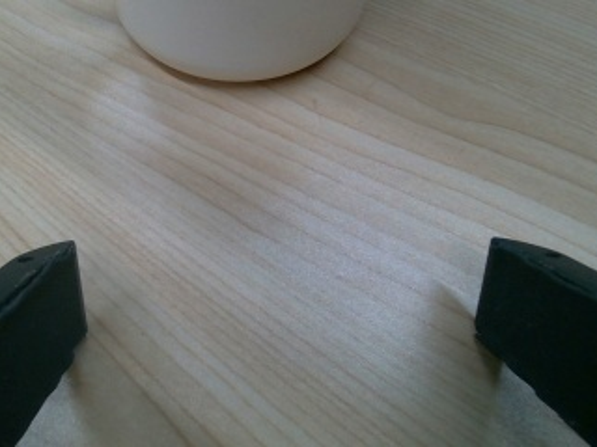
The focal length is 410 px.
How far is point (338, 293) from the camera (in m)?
0.10
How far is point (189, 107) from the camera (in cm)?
12.5
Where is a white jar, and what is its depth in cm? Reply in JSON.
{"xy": [222, 40], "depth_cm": 11.2}
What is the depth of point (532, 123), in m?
0.12
